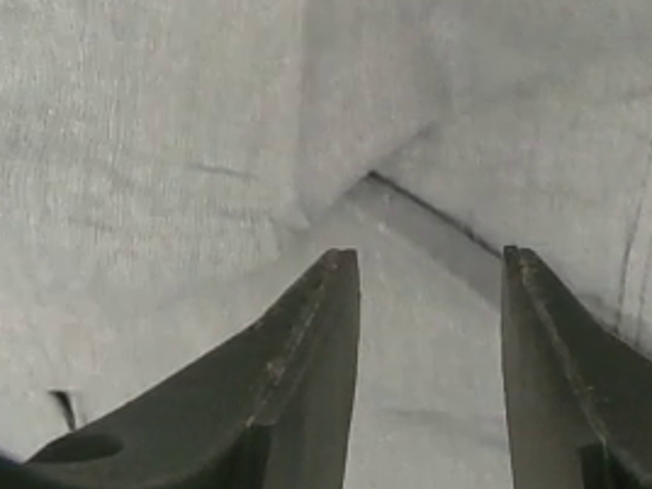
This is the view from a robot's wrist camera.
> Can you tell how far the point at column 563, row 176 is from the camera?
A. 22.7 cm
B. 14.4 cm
A
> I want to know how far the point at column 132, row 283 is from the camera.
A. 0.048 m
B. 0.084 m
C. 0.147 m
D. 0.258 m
D
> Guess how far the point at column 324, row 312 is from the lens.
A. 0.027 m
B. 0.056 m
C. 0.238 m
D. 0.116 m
D
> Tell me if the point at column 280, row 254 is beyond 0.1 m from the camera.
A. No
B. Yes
B
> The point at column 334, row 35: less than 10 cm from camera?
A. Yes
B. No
B
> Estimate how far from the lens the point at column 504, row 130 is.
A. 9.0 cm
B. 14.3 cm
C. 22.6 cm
C
